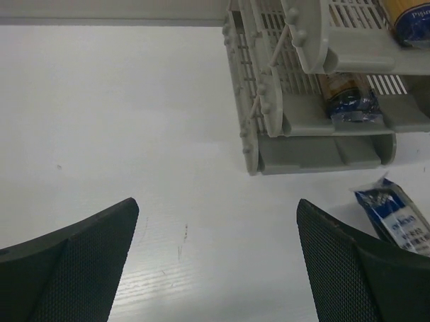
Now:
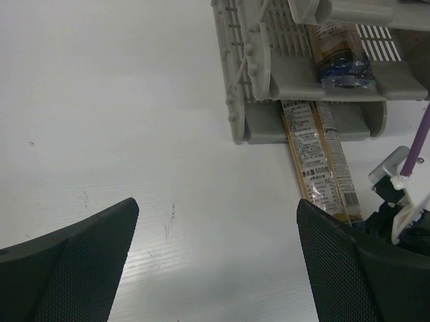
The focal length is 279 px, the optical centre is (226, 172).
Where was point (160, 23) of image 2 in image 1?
[179, 60]
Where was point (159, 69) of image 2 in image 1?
[176, 101]
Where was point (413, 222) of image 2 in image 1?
moved
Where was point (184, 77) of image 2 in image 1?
[199, 109]
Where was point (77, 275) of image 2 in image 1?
on the gripper
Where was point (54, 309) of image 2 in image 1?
on the gripper
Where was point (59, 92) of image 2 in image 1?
[88, 123]
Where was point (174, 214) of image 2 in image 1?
[187, 236]
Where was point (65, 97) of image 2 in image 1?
[93, 127]
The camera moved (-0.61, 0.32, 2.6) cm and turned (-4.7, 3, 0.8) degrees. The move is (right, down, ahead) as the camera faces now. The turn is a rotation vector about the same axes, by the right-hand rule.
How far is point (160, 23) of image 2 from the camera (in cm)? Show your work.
Match in image 1: (179, 60)
Lens distortion: small
Without the rotation = (179, 60) rotated by (4.7, -3, -0.8) degrees = (160, 32)
Shift in y = 32 - 23 = 9 px, too small to triangulate
Depth by eye ≈ 45.4 cm
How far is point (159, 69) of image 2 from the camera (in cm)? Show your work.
Match in image 1: (176, 101)
Lens distortion: small
Without the rotation = (176, 101) rotated by (4.7, -3, -0.8) degrees = (158, 76)
Shift in y = 76 - 69 = 7 px, too small to triangulate
Depth by eye ≈ 42.1 cm
